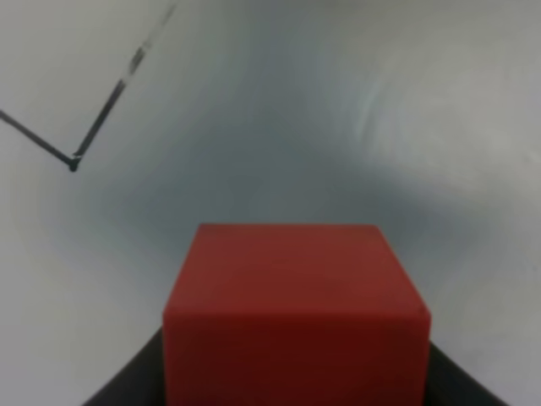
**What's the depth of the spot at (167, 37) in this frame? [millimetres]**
Close to 186 millimetres.

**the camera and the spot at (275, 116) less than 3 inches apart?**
Nope.

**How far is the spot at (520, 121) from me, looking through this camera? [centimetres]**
17.4 centimetres.

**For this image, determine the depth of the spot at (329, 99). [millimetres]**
The spot at (329, 99) sits about 182 millimetres away.

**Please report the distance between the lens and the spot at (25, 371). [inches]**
Approximately 9.0 inches.

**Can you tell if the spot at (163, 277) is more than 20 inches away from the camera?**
Nope.

